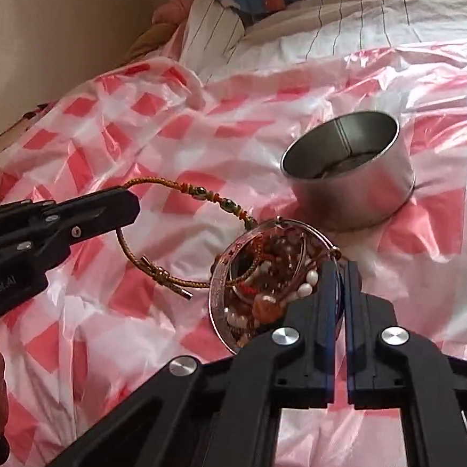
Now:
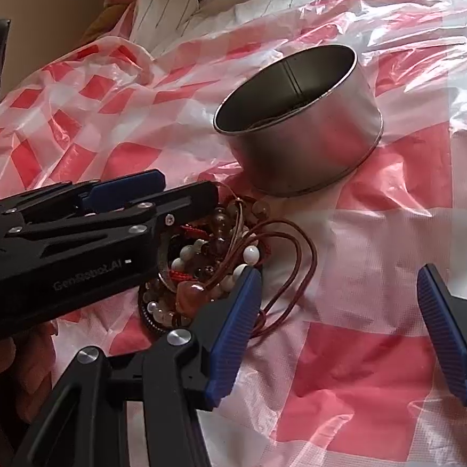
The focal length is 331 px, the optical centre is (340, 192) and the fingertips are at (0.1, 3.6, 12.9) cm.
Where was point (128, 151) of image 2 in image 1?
[193, 178]
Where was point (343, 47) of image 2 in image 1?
[387, 116]
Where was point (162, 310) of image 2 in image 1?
[234, 314]
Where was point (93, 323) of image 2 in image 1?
[161, 321]
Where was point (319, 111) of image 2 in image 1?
[368, 172]
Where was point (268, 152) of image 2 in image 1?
[326, 198]
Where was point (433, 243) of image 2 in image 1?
[445, 280]
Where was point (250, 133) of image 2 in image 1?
[313, 182]
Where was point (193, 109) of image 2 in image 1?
[253, 147]
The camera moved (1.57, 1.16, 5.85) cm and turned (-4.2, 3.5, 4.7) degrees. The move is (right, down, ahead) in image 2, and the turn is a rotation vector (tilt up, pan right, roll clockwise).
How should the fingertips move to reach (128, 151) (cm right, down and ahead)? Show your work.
Same point in image 1: (193, 178)
Lens distortion: too large to triangulate
Depth by eye: about 24.7 cm
Right of the camera: about -18.7 cm
Down from the camera: about -3.7 cm
Offset = (right, down, depth) - fingertips = (-18.7, -3.7, 24.7) - (0.1, 3.6, 12.9) = (-18.8, -7.3, 11.8) cm
Would the fingertips close on that exact spot? no
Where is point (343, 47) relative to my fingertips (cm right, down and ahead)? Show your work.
Same point in image 1: (387, 116)
Lens distortion: too large to triangulate
Depth by eye: about 20.3 cm
Right of the camera: about 0.2 cm
Down from the camera: about -9.6 cm
Offset = (right, down, depth) - fingertips = (0.2, -9.6, 20.3) - (0.1, 3.6, 12.9) = (0.1, -13.2, 7.4) cm
Would the fingertips close on that exact spot? no
